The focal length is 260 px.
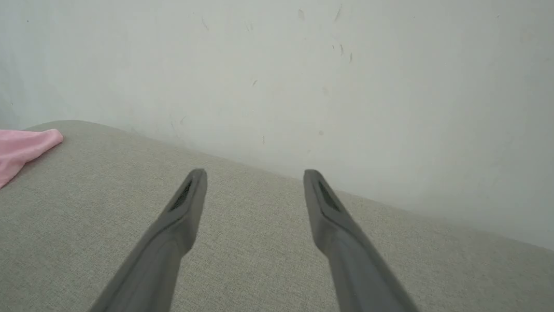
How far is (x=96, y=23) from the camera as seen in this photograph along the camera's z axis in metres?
0.594

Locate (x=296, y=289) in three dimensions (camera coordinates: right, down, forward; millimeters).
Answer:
(19, 130, 256)

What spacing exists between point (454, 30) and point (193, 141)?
57.8cm

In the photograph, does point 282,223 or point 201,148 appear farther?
point 201,148

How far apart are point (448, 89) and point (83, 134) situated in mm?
693

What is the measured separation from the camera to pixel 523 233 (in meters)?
0.486

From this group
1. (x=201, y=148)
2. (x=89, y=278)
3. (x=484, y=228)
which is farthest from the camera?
(x=201, y=148)

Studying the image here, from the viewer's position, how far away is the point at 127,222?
0.296m

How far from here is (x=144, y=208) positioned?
32.1 cm

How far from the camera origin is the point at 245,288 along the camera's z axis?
248 mm

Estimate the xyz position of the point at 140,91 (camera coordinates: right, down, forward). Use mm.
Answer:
(-365, -172, 649)

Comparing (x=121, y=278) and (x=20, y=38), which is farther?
(x=20, y=38)

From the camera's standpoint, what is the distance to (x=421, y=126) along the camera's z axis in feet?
1.504

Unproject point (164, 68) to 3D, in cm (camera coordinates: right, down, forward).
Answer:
(-27.2, -21.1, 58.6)

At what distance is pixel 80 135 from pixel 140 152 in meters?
0.168

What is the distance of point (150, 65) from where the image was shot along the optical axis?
59.6 centimetres

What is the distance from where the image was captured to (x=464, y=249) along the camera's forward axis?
1.156 ft

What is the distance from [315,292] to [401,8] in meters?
0.407

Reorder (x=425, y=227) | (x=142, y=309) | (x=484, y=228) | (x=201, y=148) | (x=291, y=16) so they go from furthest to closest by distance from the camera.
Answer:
(x=201, y=148)
(x=484, y=228)
(x=291, y=16)
(x=425, y=227)
(x=142, y=309)

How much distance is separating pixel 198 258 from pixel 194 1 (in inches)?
18.84

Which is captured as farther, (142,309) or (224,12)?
(224,12)

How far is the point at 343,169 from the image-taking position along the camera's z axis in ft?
1.803

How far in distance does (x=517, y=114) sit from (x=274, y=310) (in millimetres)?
453
